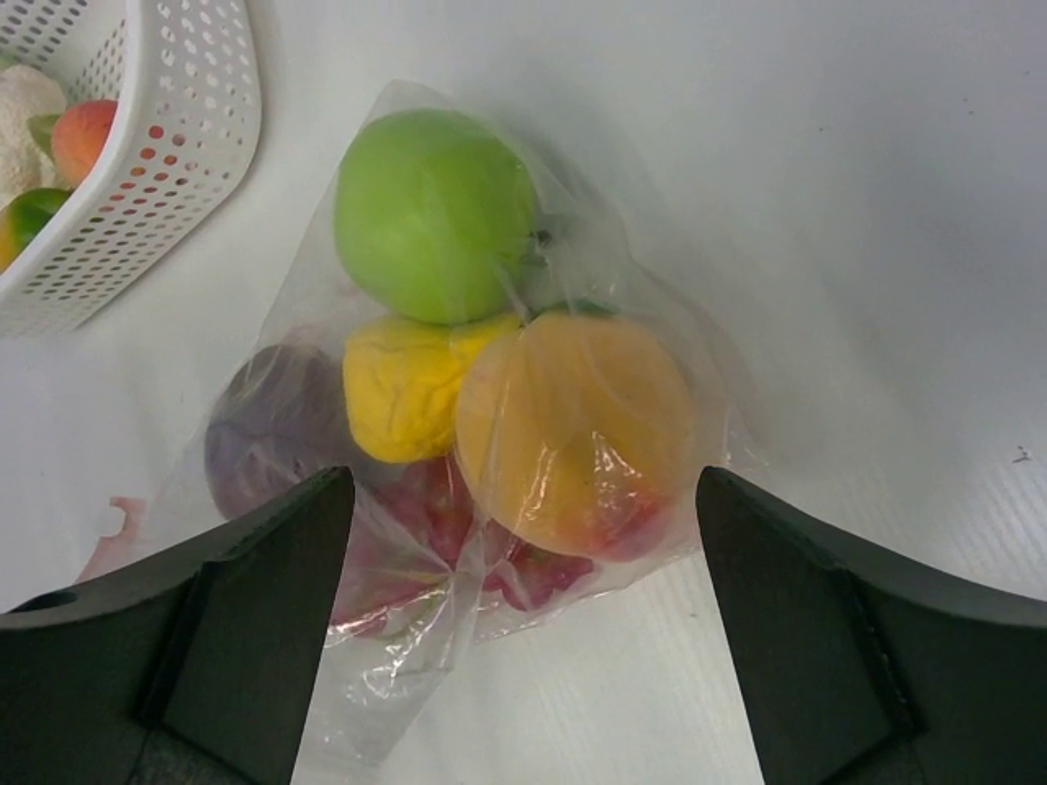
<question>To slide the green apple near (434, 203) away from the peach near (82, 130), which way do I push it, right or left, from the camera's view?</question>
<answer>right</answer>
<question>In an unaltered print of this photo, which half, left or right, should you tell a friend to check for the peach?</question>
<answer>left</answer>
<question>Suppose a radar at the camera lens pinged once. Would the echo off the green apple arrive after the echo off the peach?</question>
<answer>no</answer>
